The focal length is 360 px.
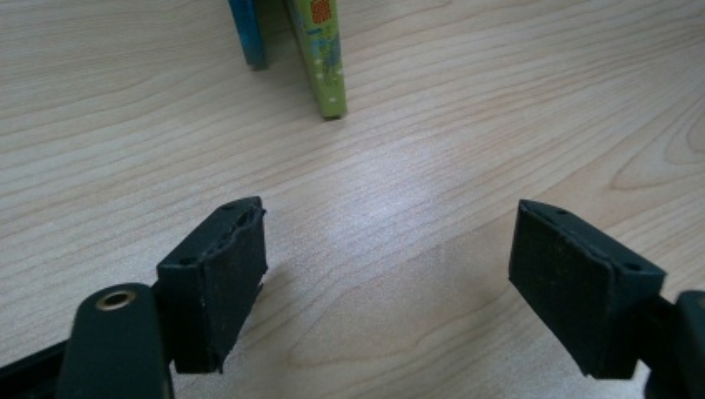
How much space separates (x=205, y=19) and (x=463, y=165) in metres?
0.143

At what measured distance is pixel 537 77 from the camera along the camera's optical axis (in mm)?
165

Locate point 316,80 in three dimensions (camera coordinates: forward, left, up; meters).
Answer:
(0.127, 0.013, 0.042)

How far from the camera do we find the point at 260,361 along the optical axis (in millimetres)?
96

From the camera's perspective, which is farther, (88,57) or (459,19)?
(459,19)

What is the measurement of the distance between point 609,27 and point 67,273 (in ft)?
0.862

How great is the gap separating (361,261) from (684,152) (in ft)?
0.459

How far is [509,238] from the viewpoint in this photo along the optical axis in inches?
4.70

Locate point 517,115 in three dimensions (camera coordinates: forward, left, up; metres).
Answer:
(0.151, -0.069, 0.036)

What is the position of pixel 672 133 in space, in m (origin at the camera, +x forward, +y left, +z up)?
(0.150, -0.134, 0.028)

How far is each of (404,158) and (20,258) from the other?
12.6 centimetres

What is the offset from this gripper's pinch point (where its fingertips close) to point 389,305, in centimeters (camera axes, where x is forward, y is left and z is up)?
(-0.8, -0.1, -2.3)

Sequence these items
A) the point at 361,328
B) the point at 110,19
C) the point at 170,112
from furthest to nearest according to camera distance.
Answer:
the point at 110,19
the point at 170,112
the point at 361,328

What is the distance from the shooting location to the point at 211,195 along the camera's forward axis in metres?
0.123

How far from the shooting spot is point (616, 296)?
6.1 centimetres

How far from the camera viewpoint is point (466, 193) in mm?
128

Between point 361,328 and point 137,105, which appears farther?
point 137,105

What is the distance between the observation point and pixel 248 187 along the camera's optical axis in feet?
0.410

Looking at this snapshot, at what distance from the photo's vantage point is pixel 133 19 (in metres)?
0.173

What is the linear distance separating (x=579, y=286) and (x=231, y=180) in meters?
0.106

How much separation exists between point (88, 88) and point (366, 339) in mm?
148

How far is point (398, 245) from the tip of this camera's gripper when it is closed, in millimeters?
9

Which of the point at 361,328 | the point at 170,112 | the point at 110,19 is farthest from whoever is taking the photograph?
the point at 110,19

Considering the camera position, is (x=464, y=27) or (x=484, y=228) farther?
(x=464, y=27)

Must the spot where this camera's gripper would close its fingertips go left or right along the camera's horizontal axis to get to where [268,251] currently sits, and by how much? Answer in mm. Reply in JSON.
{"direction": "left", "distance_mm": 36}

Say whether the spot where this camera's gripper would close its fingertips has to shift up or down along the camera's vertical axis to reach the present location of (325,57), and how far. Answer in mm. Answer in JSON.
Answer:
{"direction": "up", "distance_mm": 54}

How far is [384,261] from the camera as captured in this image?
0.370 feet
